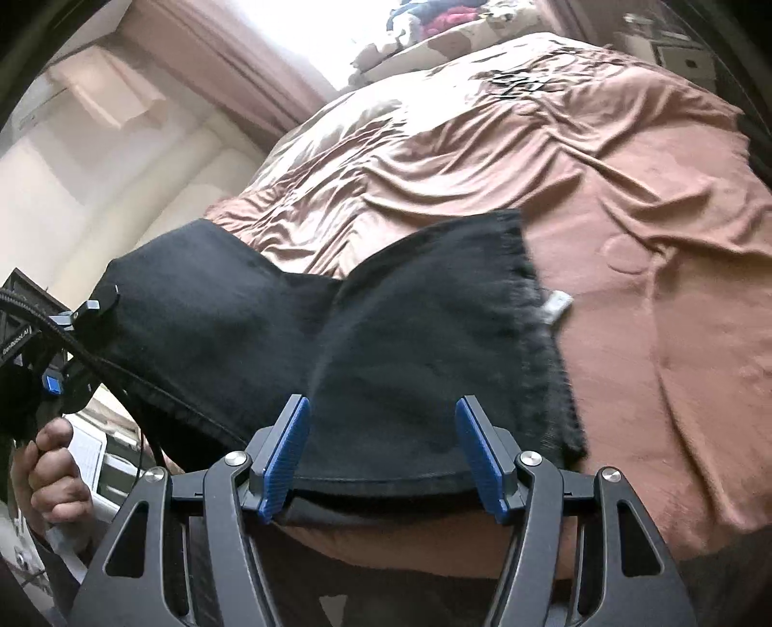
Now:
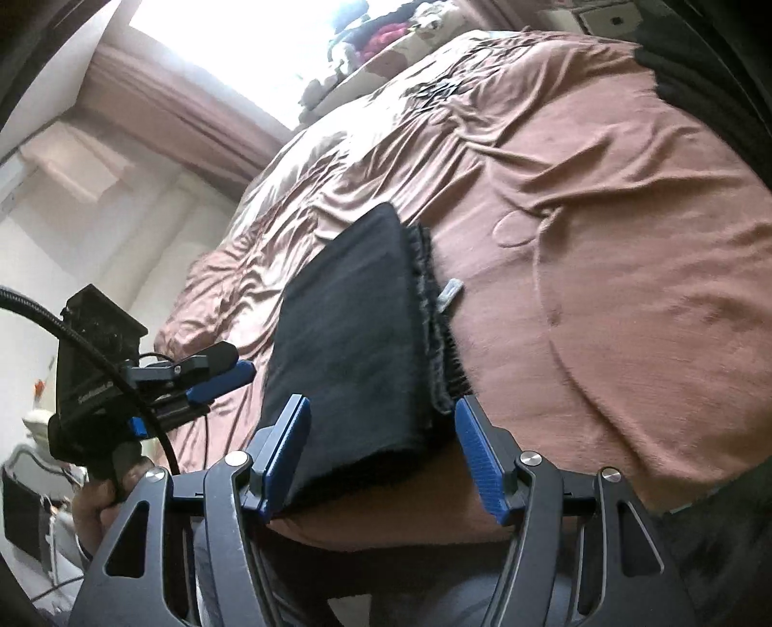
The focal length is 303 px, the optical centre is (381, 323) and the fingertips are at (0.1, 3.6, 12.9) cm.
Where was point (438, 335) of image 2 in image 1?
[545, 351]
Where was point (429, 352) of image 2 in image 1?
[532, 368]
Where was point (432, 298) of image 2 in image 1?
[536, 306]
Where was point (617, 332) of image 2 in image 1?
[715, 388]
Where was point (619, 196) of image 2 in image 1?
[722, 254]
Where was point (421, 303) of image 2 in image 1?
[528, 309]
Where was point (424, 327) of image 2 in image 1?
[529, 338]
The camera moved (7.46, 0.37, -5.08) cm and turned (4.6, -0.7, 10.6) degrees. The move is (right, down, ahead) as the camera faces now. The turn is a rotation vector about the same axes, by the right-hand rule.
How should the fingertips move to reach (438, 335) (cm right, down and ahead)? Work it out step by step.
Same point in image 1: (545, 351)
Lens distortion: too large to triangulate
Depth ≈ 22.4 cm
Right of the camera = (x - centre x) * depth / focal length = (438 - 381) * 22.4 / 303 = 4.2 cm
Down from the camera = (y - centre y) * depth / focal length = (335 - 323) * 22.4 / 303 = 0.9 cm
From the fingertips = (right, down, depth) - fingertips = (4.2, 0.9, 22.4) - (0.1, 3.6, 12.9) = (4.1, -2.7, 9.5) cm
Would the fingertips close on that exact spot? no
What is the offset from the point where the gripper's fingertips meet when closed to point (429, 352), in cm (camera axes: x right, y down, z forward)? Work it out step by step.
Same point in image 1: (532, 368)
Lens distortion: too large to triangulate
Depth ≈ 21.4 cm
Right of the camera = (x - centre x) * depth / focal length = (429 - 381) * 21.4 / 303 = 3.4 cm
Down from the camera = (y - centre y) * depth / focal length = (352 - 323) * 21.4 / 303 = 2.0 cm
From the fingertips = (right, down, depth) - fingertips = (3.4, 2.0, 21.4) - (0.1, 3.6, 12.9) = (3.3, -1.6, 8.5) cm
Would the fingertips close on that exact spot? no
